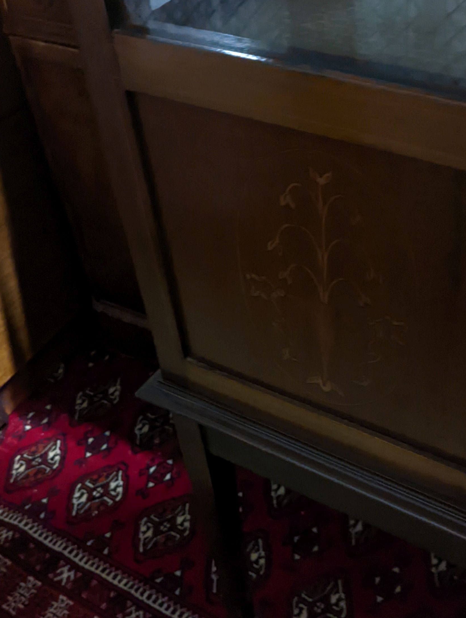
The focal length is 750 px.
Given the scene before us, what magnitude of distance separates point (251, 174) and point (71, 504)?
3.41ft

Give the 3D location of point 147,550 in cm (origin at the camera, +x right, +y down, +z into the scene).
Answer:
(-16, 44, 135)

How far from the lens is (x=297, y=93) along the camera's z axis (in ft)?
1.69

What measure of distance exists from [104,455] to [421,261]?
3.69ft

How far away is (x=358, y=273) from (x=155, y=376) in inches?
13.7

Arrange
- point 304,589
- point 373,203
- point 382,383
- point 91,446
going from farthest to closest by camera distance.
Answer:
point 91,446 > point 304,589 > point 382,383 > point 373,203

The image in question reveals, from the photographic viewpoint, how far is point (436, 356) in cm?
59

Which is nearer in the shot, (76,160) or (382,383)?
(382,383)

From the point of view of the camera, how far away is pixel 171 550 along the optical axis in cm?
135

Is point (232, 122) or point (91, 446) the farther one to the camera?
point (91, 446)

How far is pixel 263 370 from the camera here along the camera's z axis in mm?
747

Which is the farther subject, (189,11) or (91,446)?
(91,446)

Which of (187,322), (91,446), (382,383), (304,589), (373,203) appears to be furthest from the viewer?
(91,446)

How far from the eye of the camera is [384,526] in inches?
29.5

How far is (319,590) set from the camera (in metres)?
1.26

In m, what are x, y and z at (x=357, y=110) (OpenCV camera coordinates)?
(0.08, -0.13, 0.49)

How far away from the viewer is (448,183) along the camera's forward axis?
0.49 metres

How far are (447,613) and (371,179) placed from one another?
938 mm

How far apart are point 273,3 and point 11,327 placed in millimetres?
1121

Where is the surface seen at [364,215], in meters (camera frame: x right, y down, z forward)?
(0.10, -0.07, 0.55)

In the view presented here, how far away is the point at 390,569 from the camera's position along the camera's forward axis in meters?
1.28

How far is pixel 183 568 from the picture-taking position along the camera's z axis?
1314 millimetres

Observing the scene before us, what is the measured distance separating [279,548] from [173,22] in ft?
3.31
